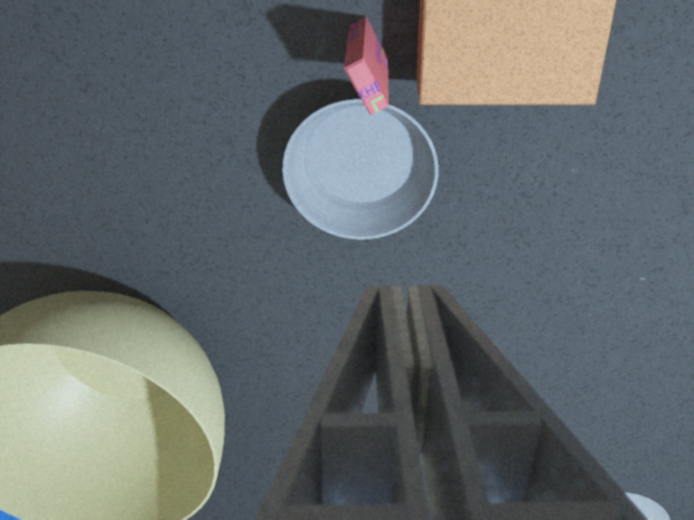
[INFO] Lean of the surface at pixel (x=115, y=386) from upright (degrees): 90°
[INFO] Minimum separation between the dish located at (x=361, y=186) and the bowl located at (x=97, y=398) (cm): 9cm
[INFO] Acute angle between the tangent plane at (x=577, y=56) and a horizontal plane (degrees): 0°
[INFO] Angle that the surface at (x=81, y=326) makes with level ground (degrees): 86°
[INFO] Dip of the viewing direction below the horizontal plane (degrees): 55°
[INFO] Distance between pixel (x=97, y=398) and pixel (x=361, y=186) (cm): 21cm
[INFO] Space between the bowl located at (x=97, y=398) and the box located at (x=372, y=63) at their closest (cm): 14cm
